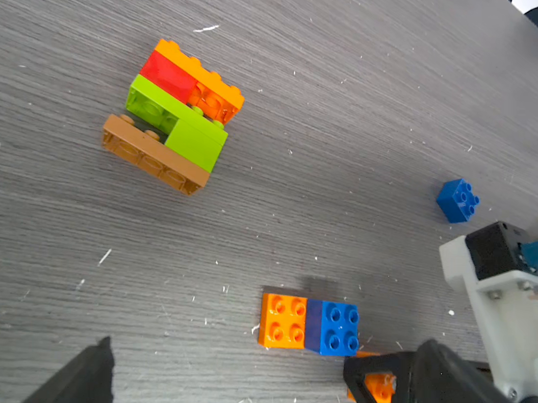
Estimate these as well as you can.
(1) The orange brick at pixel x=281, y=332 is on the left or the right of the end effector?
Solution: right
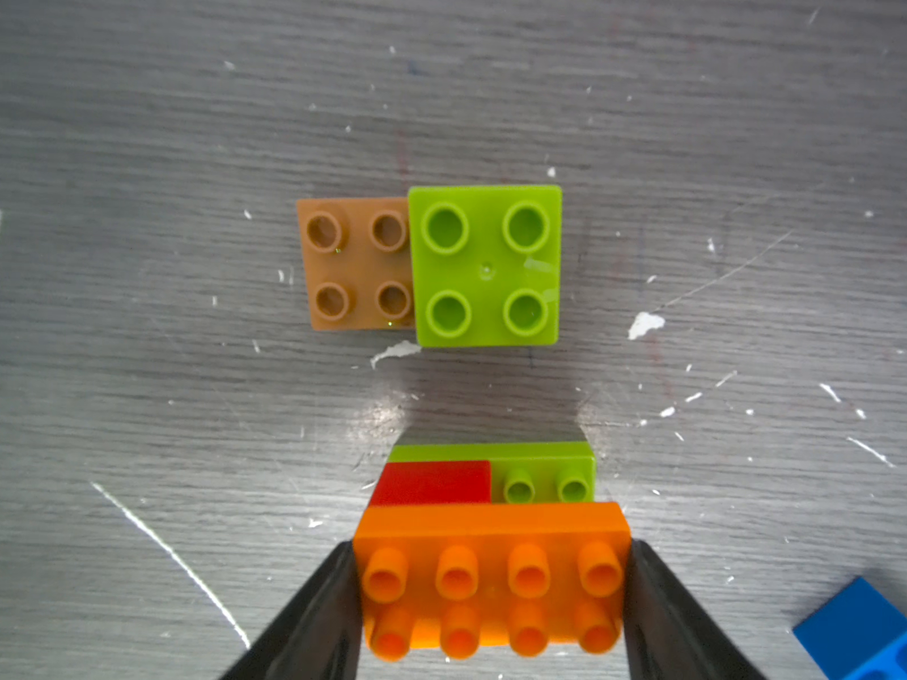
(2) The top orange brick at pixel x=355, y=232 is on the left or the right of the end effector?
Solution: left
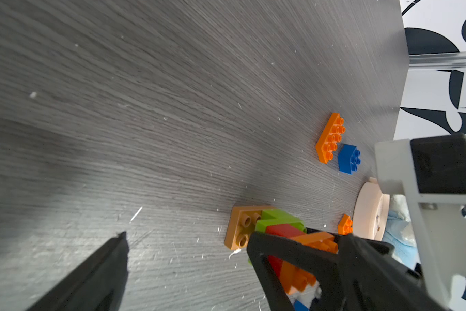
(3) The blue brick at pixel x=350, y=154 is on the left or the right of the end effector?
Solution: right
